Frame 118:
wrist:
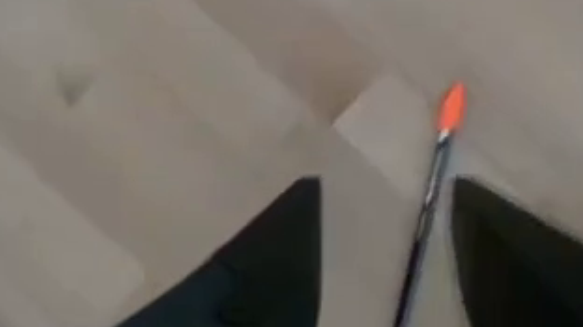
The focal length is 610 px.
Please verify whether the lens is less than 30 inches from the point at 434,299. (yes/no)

yes

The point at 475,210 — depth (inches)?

3.7

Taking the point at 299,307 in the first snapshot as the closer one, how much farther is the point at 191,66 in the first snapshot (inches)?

10.0

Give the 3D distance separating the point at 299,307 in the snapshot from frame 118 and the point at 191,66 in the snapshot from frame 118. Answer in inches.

10.6

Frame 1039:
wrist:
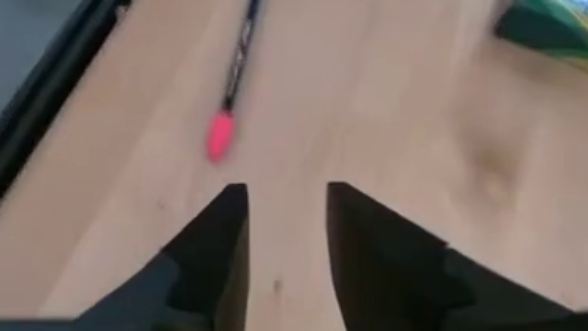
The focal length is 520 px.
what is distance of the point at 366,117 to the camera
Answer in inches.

10.9

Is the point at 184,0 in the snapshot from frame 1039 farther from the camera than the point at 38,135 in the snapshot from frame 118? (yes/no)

no

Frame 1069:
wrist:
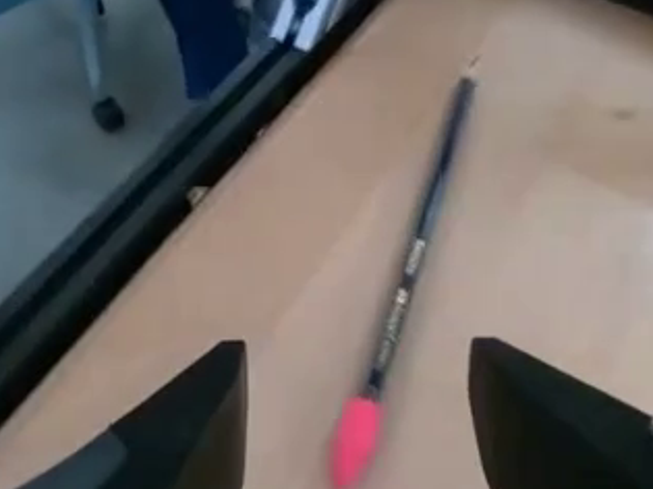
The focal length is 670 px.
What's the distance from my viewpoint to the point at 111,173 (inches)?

47.3

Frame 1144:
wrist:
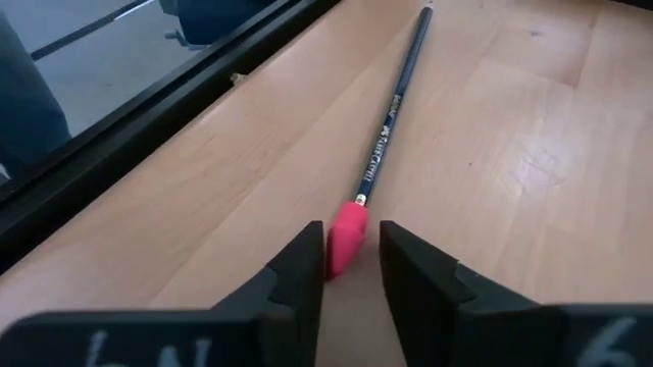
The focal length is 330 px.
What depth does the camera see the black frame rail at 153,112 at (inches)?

5.4

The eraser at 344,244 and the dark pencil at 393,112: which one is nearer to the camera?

eraser

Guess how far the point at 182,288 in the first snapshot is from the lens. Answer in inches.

2.6

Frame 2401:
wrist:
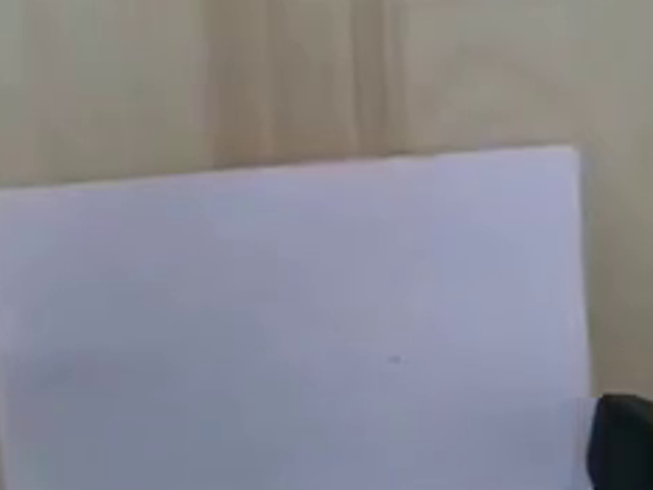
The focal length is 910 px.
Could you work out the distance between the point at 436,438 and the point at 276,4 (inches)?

2.3

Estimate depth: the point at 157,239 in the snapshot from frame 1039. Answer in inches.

9.8

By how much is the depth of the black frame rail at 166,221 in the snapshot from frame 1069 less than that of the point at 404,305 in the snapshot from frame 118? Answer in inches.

4.4

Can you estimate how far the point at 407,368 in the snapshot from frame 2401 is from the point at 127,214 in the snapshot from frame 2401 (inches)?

1.6

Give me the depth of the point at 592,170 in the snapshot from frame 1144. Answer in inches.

5.0

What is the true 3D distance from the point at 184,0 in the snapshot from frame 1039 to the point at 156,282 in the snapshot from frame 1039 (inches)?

10.4

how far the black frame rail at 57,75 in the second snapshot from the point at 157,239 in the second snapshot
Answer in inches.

4.4

